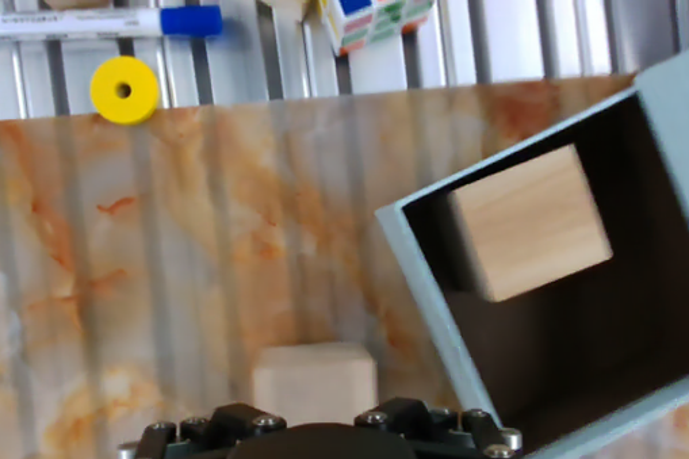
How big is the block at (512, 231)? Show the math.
Physical span ≈ 6.3 cm
Edge pixels: (466, 249), (592, 201)
Span in the image = √((592 − 466)² + (249 − 201)²) = 135 px
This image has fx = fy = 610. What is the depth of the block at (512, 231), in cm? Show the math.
Depth = focal length × physical span / span in the image = 610 × 6.3 / 135 = 28.5 cm
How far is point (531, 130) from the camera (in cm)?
35.3
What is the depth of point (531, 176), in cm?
29.2
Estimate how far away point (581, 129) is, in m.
0.295
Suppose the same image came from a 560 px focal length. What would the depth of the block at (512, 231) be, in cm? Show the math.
Depth = focal length × physical span / span in the image = 560 × 6.3 / 135 = 26.1 cm
